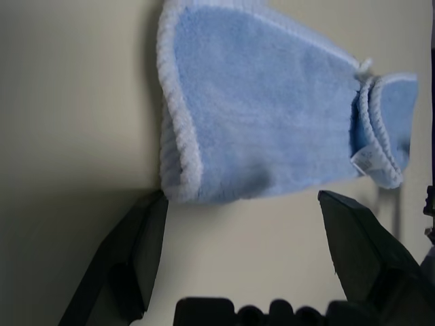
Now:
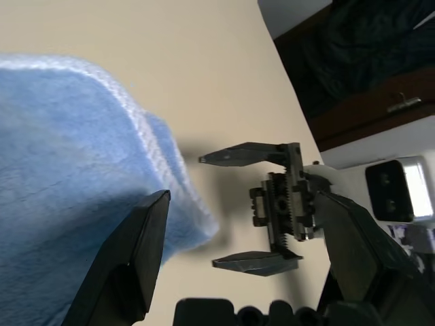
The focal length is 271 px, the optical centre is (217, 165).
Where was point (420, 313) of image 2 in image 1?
on the gripper
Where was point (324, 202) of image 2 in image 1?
on the gripper
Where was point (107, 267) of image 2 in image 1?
on the gripper
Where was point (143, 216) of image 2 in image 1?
on the gripper
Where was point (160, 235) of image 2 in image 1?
on the gripper
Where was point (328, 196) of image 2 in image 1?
on the gripper
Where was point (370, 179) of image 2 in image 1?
out of view
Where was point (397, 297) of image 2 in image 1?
on the gripper
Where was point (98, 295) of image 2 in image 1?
on the gripper
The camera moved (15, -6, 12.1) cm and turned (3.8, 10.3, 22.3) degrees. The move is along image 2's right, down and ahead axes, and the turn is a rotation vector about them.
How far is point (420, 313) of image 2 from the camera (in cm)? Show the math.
Same point in image 1: it moves with the camera, so can't triangulate
Estimated depth ≈ 6.4 cm
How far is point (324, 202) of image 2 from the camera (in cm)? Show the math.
Same point in image 1: it moves with the camera, so can't triangulate
Estimated depth ≈ 11.2 cm
